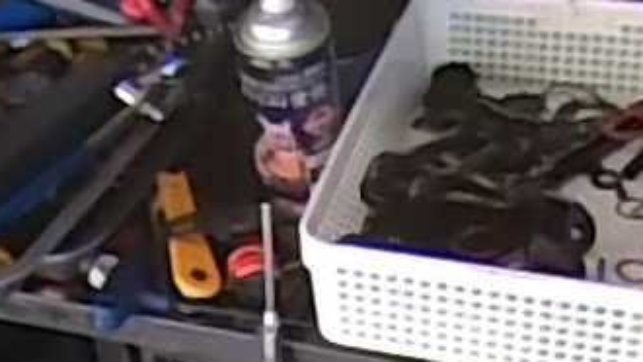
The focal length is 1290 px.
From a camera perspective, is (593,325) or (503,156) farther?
(503,156)

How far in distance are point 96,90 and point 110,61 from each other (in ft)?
0.112

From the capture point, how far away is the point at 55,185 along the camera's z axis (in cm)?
83.9

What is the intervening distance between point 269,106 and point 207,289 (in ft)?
0.414

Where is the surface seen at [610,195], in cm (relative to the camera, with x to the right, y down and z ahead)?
(19.7, 1.0, 88.5)

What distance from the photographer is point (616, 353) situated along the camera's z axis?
0.724 m

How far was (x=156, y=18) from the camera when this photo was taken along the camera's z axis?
92.3 centimetres

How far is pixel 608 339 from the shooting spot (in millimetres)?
719

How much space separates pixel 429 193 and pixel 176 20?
22.1 centimetres

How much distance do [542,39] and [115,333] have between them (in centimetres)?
39.2

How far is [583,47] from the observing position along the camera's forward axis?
3.192 feet

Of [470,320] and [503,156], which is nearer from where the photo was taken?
[470,320]

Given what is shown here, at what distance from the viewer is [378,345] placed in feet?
2.546

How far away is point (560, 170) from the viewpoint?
0.915 metres

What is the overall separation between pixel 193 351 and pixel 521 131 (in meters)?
0.273

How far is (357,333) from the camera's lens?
2.547 feet

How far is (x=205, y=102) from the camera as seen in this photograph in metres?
0.955

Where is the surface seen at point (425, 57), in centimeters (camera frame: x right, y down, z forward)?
(7.9, -9.4, 99.1)

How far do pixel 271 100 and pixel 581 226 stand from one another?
21.3 centimetres

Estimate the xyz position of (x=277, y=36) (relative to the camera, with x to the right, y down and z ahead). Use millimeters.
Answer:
(-28, -92, 820)
